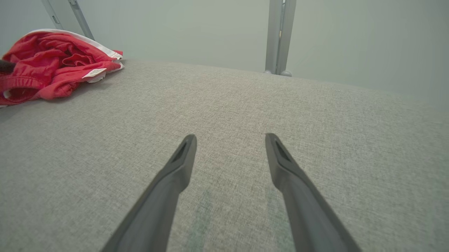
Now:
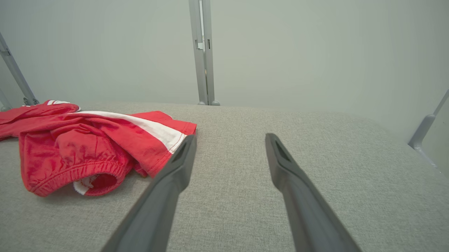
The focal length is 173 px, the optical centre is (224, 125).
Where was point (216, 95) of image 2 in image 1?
[288, 64]
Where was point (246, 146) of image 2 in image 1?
[388, 179]
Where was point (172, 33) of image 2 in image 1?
out of view
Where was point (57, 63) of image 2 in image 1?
[117, 17]
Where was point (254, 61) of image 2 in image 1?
[363, 13]
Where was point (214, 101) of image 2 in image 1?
[285, 71]
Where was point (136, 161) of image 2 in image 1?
hidden
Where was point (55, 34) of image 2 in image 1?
out of view
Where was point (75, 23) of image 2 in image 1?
out of view
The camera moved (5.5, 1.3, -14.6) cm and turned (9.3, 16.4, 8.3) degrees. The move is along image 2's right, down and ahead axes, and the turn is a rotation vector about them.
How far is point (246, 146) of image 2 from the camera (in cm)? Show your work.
In image 1: (388, 179)
Lens distortion: too large to triangulate
Depth: about 30.2 cm
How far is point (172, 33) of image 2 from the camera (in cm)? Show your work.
In image 1: out of view, so can't triangulate
Depth: about 67.5 cm
